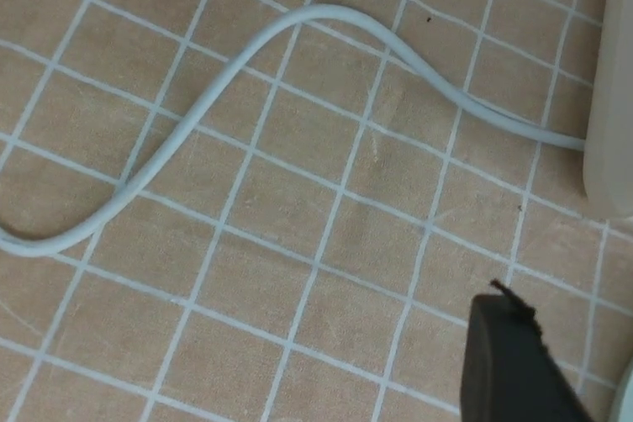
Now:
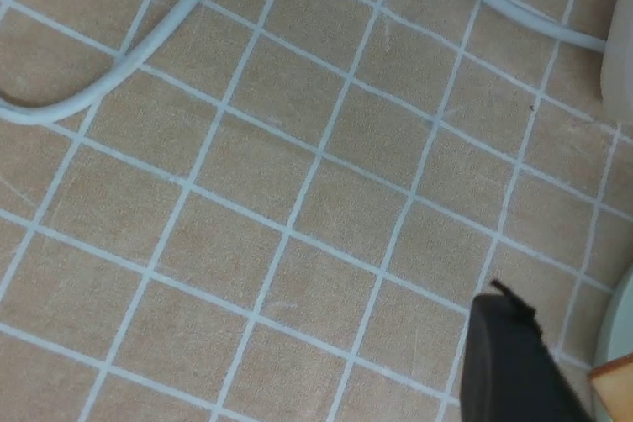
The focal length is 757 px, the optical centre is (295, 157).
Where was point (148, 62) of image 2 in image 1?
[147, 188]
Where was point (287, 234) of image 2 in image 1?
[289, 347]
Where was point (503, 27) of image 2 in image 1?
[485, 132]
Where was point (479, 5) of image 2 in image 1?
[461, 113]
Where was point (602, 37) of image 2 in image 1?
[581, 136]
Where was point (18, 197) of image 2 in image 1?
[25, 327]
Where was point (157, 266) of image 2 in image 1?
[162, 389]
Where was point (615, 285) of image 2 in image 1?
[618, 379]
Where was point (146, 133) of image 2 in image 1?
[147, 256]
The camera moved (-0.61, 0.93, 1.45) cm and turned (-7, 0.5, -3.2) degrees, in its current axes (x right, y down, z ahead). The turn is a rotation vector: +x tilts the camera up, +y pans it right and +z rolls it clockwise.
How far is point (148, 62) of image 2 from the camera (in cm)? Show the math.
In image 1: (147, 188)
Lens distortion: small
Corrected for the turn = (147, 188) rotated by (7, -0.5, 3.2) degrees = (141, 87)
Shift in y = 87 - 62 = 25 px
Pixels from centre = 87 - 157 = -70 px
Depth = (focal length * move down - pixels from centre * move ahead) / shift = (757 * 0.93 - (-70) * 1.45) / 25 = (704.01 - (-101.5)) / 25 = 805.51 / 25 = 32.2 cm
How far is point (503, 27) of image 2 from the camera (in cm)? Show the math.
In image 1: (485, 132)
Lens distortion: small
Corrected for the turn = (485, 132) rotated by (7, -0.5, 3.2) degrees = (484, 49)
Shift in y = 49 - 27 = 22 px
Pixels from centre = 49 - 157 = -108 px
Depth = (focal length * move down - pixels from centre * move ahead) / shift = (757 * 0.93 - (-108) * 1.45) / 22 = (704.01 - (-156.6)) / 22 = 860.61 / 22 = 39.1 cm
